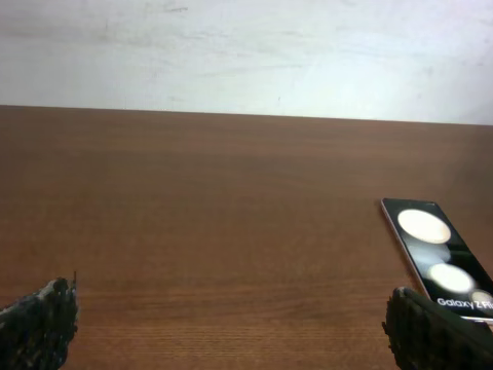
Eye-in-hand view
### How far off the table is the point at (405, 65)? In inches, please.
4.1 inches

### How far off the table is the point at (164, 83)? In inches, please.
2.1 inches

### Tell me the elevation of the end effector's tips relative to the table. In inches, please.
6.7 inches

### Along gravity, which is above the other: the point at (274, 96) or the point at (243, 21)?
the point at (243, 21)

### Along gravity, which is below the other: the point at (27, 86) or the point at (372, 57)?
the point at (27, 86)

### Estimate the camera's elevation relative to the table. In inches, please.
9.9 inches

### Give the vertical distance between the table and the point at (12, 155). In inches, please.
0.0 inches

